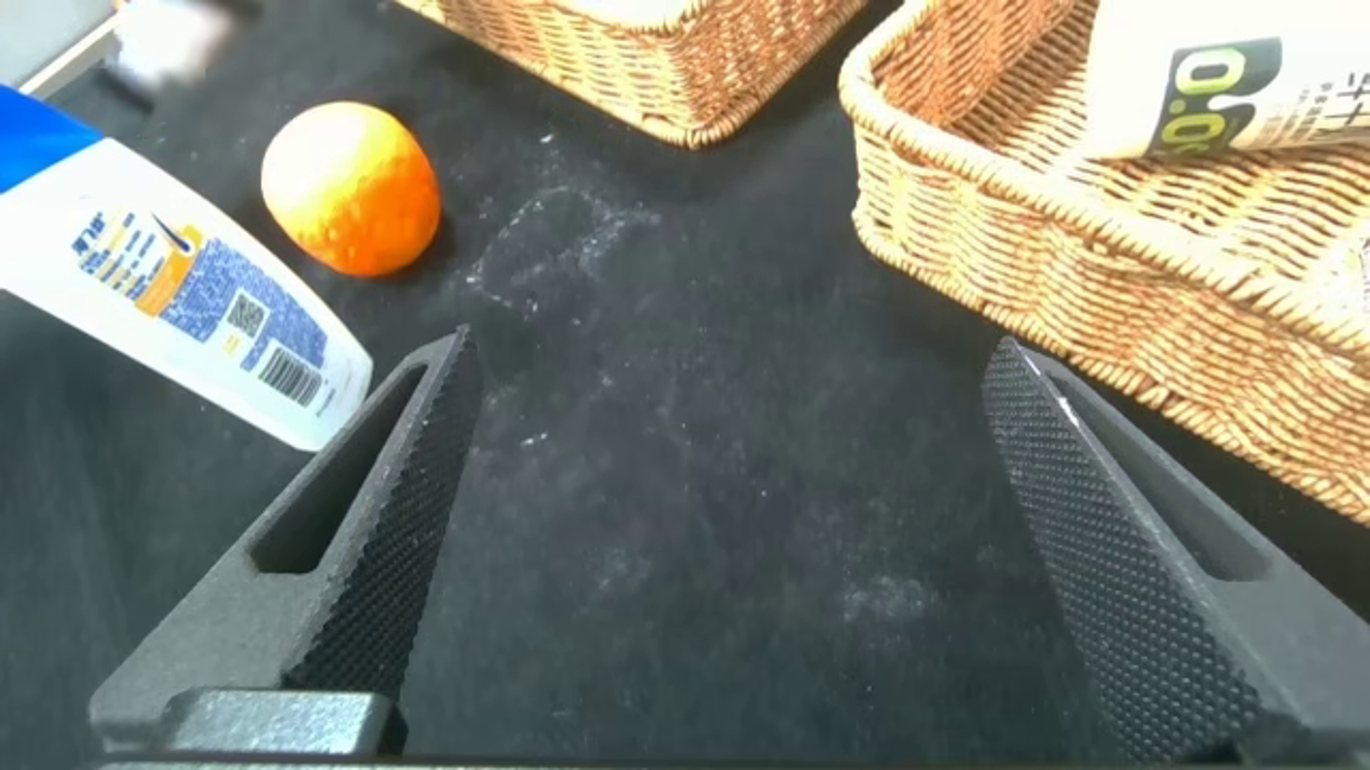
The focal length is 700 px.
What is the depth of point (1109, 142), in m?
0.239
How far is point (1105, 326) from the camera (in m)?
0.205
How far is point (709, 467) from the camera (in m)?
0.246
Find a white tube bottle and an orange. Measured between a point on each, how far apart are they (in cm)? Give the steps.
White tube bottle: at (183, 289), depth ≈ 23.4 cm
Orange: at (354, 189), depth ≈ 30.0 cm
Difference across the image ≈ 6.0 cm
Depth difference = 30.0 - 23.4 = 6.6 cm
Straight-line distance = √(difference across the image² + depth difference²) = √(6.0² + 6.6²) = 8.9 cm
